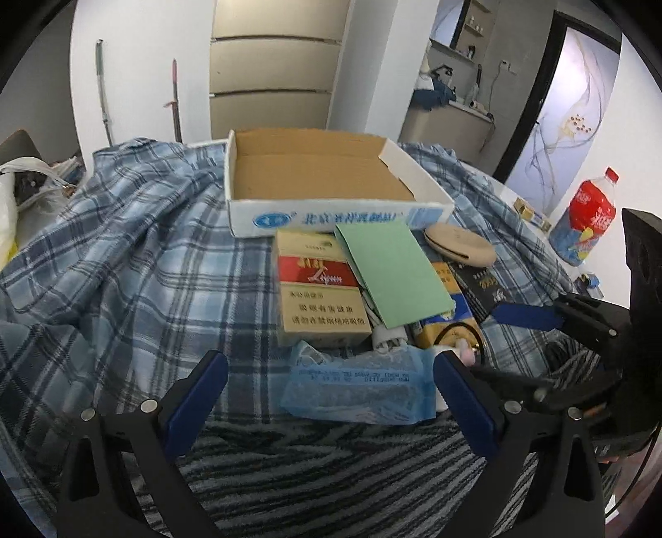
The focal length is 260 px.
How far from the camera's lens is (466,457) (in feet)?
0.340

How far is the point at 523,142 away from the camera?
4.260ft

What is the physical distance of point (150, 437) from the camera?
0.155 feet

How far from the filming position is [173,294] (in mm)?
170

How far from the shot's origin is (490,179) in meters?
0.493

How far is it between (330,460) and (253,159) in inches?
13.50

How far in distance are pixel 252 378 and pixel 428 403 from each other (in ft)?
0.338

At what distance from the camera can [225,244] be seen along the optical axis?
0.691 feet

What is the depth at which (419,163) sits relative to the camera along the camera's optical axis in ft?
1.282

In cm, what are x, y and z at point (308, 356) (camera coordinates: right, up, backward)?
(-1.2, -4.0, -13.0)

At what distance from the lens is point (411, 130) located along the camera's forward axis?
1.291 metres

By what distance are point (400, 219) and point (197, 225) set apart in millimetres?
202

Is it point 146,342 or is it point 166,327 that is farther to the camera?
point 166,327

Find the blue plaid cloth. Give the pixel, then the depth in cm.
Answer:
[124, 248], 16.0 cm

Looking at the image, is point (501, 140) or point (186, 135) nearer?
point (186, 135)

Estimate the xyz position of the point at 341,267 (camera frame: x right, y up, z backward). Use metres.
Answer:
(0.008, 0.008, -0.181)

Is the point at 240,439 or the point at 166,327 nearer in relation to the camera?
the point at 240,439

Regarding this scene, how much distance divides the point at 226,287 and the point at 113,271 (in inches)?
4.02
